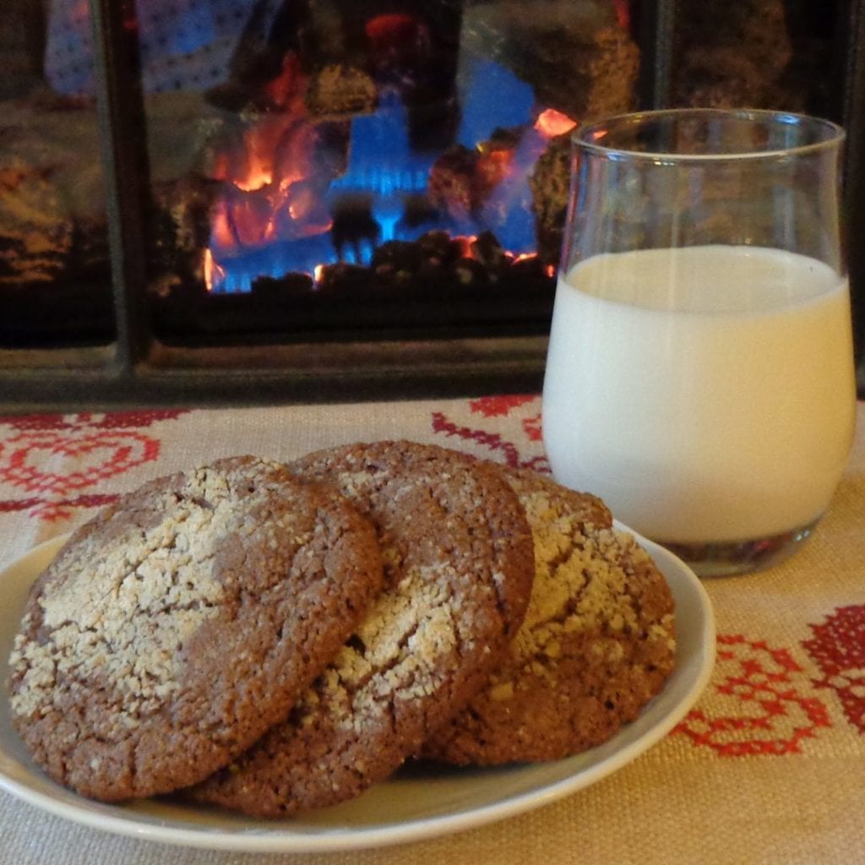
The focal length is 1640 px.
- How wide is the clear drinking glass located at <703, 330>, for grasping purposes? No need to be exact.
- around 0.07 m
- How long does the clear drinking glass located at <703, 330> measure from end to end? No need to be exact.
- around 0.11 m
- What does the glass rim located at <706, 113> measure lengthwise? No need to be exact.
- around 0.07 m
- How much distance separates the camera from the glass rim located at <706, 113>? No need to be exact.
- around 0.42 m
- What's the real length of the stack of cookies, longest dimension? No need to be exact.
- around 0.13 m
